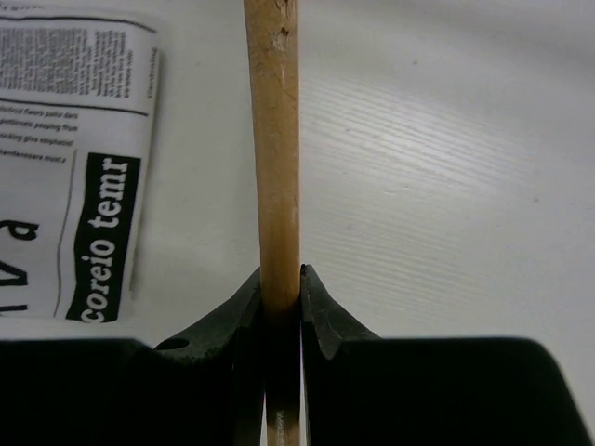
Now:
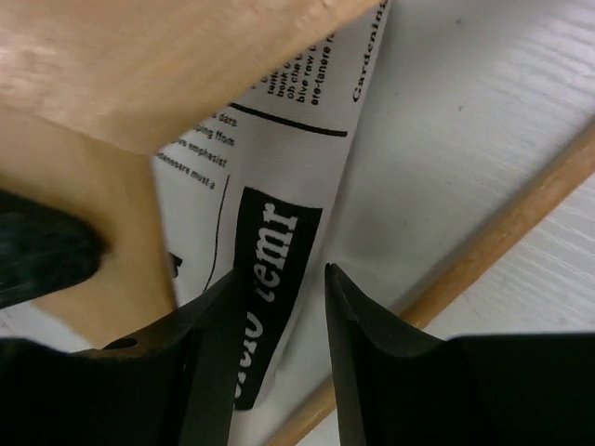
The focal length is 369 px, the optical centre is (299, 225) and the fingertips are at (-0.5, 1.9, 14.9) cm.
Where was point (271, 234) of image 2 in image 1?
[110, 177]
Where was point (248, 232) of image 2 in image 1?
[93, 181]
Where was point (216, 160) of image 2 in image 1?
[64, 143]
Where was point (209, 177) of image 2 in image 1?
[60, 156]
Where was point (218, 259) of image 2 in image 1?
[72, 205]
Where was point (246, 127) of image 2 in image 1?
[85, 117]
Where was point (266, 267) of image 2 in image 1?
[109, 201]
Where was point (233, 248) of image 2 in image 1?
[83, 195]
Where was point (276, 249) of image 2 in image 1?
[115, 186]
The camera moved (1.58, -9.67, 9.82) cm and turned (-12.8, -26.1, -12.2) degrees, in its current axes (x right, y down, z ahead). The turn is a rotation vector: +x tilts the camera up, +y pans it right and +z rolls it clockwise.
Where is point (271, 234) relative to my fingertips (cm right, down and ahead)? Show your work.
Match in image 1: (110, 177)
Lens distortion: small
With the camera's turn undone = (110, 177) rotated by (12.8, 26.1, 12.2) degrees = (308, 78)
Disparity in y = 78 − 234 = -156 px
Pixels from centre = 78 − 225 = -147 px
Depth = (focal length × move down − pixels from centre × move ahead) ÷ disparity = (369 × (-9.67) − (-147) × 9.82) ÷ (-156) = (-3568.23 − (-1443.54)) ÷ (-156) = -2124.69 ÷ (-156) = 13.6 cm
Right of the camera = (x − centre x) × depth ÷ focal length = (271 − 299) × 13.6 ÷ 369 = -1.0 cm
Down from the camera = (y − centre y) × depth ÷ focal length = (234 − 225) × 13.6 ÷ 369 = 0.3 cm
Offset = (right, down, depth) − fingertips = (-1.0, 0.3, 13.6) − (-0.5, 1.9, 14.9) = (-0.5, -1.6, -1.3) cm
Between the fingers? no
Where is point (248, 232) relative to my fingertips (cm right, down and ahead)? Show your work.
Match in image 1: (93, 181)
Lens distortion: small
With the camera's turn undone = (93, 181) rotated by (12.8, 26.1, 12.2) degrees = (294, 81)
Disparity in y = 81 − 232 = -151 px
Pixels from centre = 81 − 225 = -144 px
Depth = (focal length × move down − pixels from centre × move ahead) ÷ disparity = (369 × (-9.67) − (-144) × 9.82) ÷ (-151) = (-3568.23 − (-1414.08)) ÷ (-151) = -2154.15 ÷ (-151) = 14.3 cm
Right of the camera = (x − centre x) × depth ÷ focal length = (248 − 299) × 14.3 ÷ 369 = -2.0 cm
Down from the camera = (y − centre y) × depth ÷ focal length = (232 − 225) × 14.3 ÷ 369 = 0.3 cm
Offset = (right, down, depth) − fingertips = (-2.0, 0.3, 14.3) − (-0.5, 1.9, 14.9) = (-1.5, -1.6, -0.6) cm
Between the fingers? maybe
